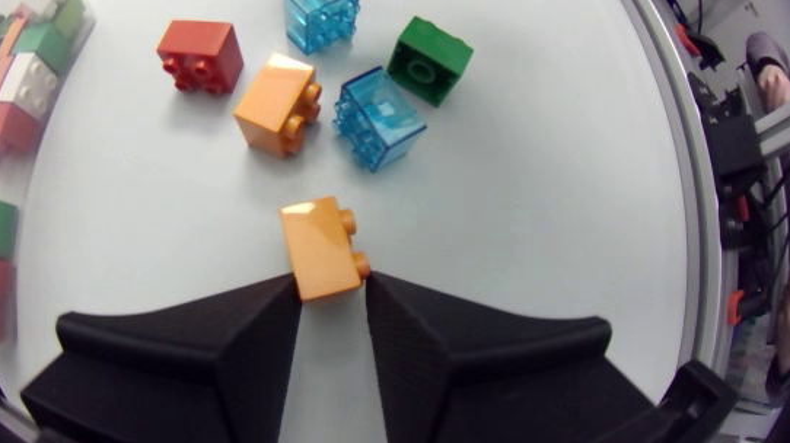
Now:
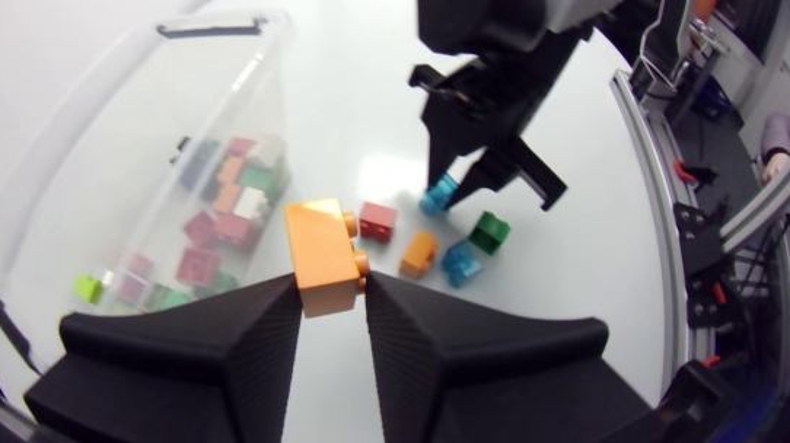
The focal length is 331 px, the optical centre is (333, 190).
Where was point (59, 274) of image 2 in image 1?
out of view
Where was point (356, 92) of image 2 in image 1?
out of view
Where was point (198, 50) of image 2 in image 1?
out of view
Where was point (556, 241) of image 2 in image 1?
[545, 89]
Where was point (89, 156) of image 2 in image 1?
out of view
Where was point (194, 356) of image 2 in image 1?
on the gripper
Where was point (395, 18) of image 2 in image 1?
out of view
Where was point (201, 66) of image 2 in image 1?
out of view
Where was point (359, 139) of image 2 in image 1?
out of view
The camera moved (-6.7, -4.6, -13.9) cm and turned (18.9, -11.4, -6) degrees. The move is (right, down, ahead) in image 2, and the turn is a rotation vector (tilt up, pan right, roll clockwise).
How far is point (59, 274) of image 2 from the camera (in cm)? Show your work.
Match in image 1: out of view, so can't triangulate
Depth by eye ≈ 21.8 cm
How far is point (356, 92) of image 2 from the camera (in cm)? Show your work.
Match in image 1: out of view, so can't triangulate
Depth by eye ≈ 42.4 cm
